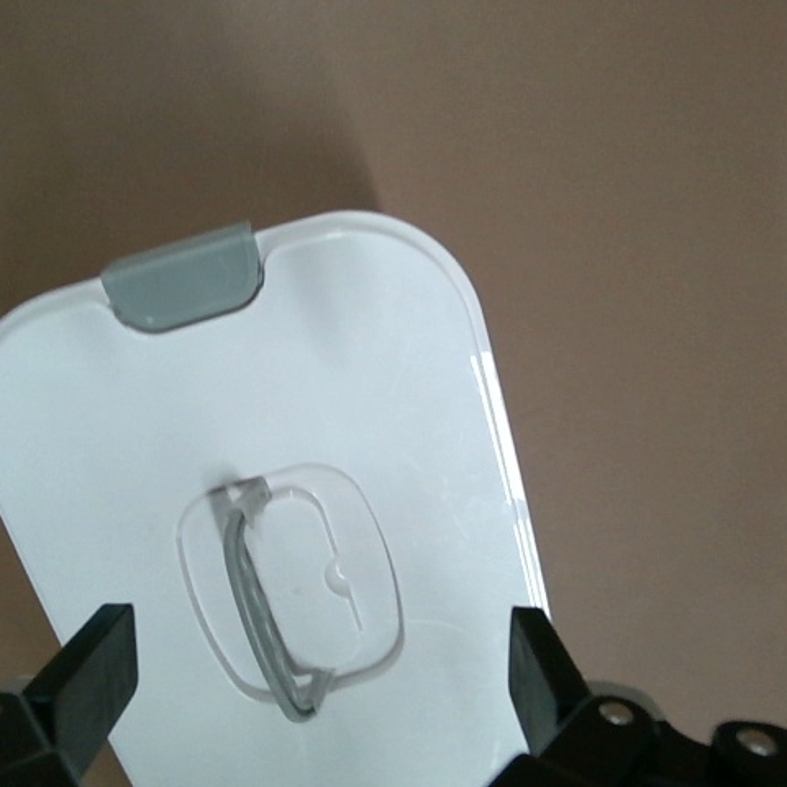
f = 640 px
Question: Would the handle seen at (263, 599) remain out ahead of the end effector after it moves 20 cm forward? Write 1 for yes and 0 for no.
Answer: 0

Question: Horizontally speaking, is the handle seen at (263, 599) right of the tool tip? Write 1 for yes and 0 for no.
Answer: 0

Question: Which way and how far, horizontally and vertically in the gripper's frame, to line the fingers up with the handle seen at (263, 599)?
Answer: left by 3.7 cm, down by 4.3 cm

